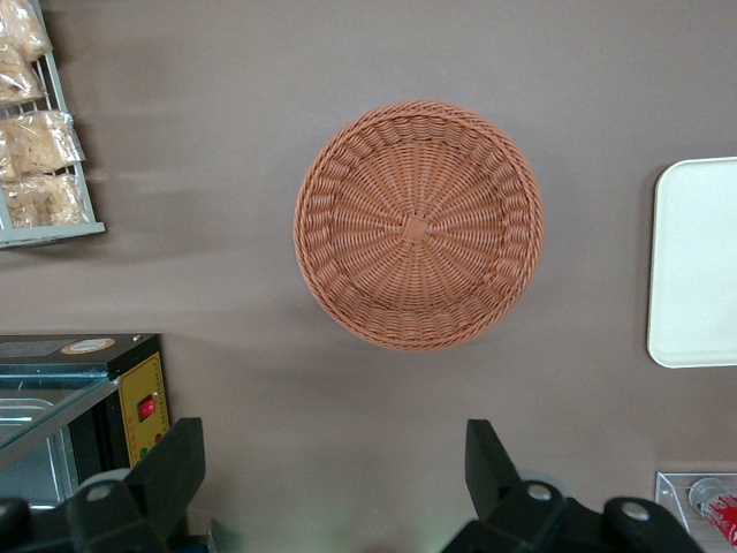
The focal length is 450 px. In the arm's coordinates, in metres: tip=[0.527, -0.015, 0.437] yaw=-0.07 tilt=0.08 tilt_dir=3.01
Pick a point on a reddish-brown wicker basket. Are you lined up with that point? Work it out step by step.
Reddish-brown wicker basket: pixel (418, 219)
Going straight down, the gripper lands at: (386, 270)
Offset right in the image ~ 0.042 m
Offset up in the image ~ 0.065 m
Image right, in the arm's axes = (cos(yaw), sin(yaw)) = (cos(-0.07), sin(-0.07)) = (0.998, -0.070)
Image up, in the arm's axes = (-sin(yaw), cos(yaw)) = (0.070, 0.998)
Move = offset right * image right + offset up * image up = 0.042 * (0.998, -0.070) + 0.065 * (0.070, 0.998) = (0.046, 0.062) m
Target = tip + move = (0.527, -0.015) + (0.046, 0.062) = (0.573, 0.047) m
Length of the move = sqrt(0.046**2 + 0.062**2) = 0.077 m
Lined up (within 0.02 m)? 0.077 >= 0.02, so no
